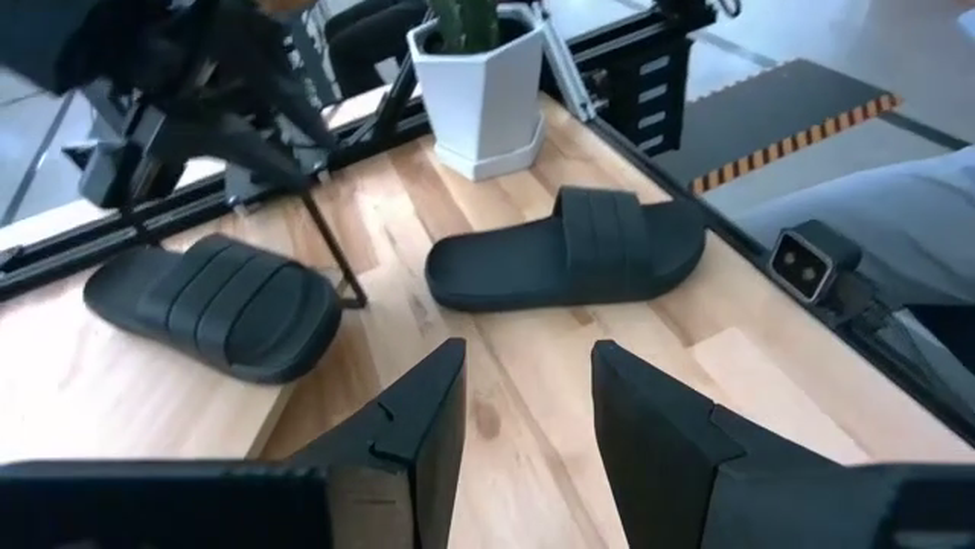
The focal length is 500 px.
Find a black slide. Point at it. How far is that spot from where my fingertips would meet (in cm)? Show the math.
Where the fingertips would meet: pixel (536, 365), depth ≈ 11.0 cm
Black slide: pixel (614, 250), depth ≈ 38.8 cm
Ahead = object depth - fingertip depth = 38.8 - 11.0 = 27.8 cm
Right of the fingertips ≈ 8.7 cm
Down from the fingertips ≈ -4.1 cm
Total distance = √(ahead² + right² + down²) = √(27.8² + 8.7² + (-4.1)²) = 29.4 cm
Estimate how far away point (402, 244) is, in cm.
52.2
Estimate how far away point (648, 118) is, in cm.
77.5
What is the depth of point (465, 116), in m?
0.517
